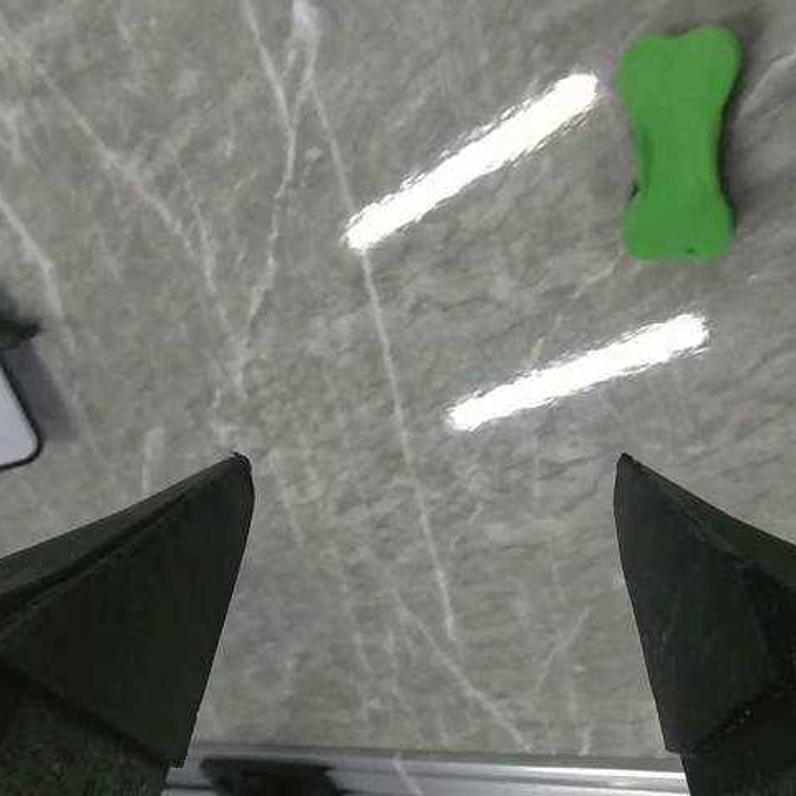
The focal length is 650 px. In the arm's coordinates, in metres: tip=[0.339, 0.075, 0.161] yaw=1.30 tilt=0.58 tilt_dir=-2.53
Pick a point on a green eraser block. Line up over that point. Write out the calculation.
Green eraser block: pixel (674, 78)
Going straight down, the gripper lands at: (610, 277)
Error right in the picture ≈ 0.017 m
Error up in the picture ≈ 0.075 m
Picture right, in the arm's axes = (cos(yaw), sin(yaw)) = (cos(1.30), sin(1.30)) = (0.267, 0.964)
Picture up, in the arm's axes = (-sin(yaw), cos(yaw)) = (-0.964, 0.267)
Move = error right × picture right + error up × picture up = 0.017 × (0.267, 0.964) + 0.075 × (-0.964, 0.267) = (-0.068, 0.036) m
Goal = tip + move = (0.339, 0.075) + (-0.068, 0.036) = (0.271, 0.111) m
Length of the move = √((-0.068)² + 0.036²) = 0.077 m
Lined up before the move (within 0.02 m)? 0.077 ≥ 0.02, so no
